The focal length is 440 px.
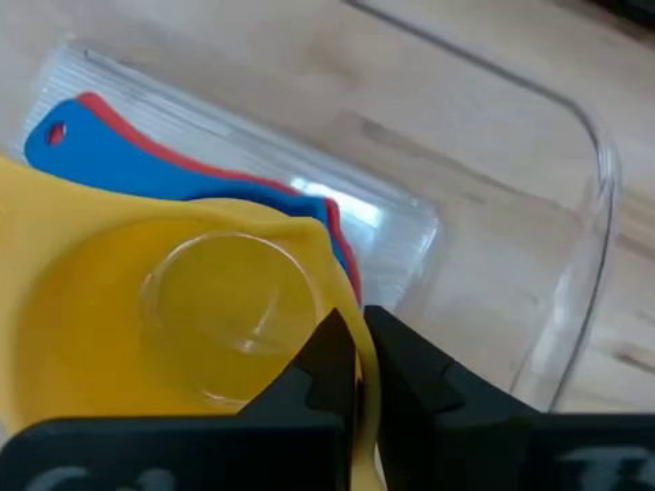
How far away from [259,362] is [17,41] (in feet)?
0.679

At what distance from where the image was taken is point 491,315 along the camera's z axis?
0.210m

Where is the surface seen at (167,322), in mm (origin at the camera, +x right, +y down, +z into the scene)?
(-48, 23, 132)

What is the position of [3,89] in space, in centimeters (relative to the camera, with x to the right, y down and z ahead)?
(-16.0, -7.7, 21.2)

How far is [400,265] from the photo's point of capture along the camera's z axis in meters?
0.210

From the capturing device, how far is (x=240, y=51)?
21.4 centimetres

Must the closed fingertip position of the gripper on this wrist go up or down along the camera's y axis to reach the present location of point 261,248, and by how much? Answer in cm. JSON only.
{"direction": "up", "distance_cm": 1.9}

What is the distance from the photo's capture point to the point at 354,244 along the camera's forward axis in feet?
0.690

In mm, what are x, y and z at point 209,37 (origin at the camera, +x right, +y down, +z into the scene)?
(-58, -102, 214)

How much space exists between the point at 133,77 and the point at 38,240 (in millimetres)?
141

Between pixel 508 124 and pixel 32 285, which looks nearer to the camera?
pixel 32 285

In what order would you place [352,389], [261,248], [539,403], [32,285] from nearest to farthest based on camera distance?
1. [352,389]
2. [32,285]
3. [261,248]
4. [539,403]

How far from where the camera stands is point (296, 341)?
0.435 ft

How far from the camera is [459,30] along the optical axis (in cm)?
21.6

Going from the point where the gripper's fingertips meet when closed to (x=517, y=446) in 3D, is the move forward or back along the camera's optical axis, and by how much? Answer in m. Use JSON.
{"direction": "back", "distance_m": 0.070}

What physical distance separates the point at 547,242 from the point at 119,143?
191 mm

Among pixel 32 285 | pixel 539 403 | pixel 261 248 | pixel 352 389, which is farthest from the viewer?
pixel 539 403

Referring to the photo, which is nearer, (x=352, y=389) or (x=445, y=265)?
(x=352, y=389)

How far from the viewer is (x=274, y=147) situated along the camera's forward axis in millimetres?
212

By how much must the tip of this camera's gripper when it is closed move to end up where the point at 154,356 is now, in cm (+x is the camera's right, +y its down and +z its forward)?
(-5.9, 1.3, 2.0)

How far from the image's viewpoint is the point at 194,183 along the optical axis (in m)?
0.149

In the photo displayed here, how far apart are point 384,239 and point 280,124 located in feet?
0.243

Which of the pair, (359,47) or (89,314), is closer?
(89,314)

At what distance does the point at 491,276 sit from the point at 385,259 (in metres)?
0.051

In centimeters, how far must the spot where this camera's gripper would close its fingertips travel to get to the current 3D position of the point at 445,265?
11.3

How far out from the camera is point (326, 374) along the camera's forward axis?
2.74 inches
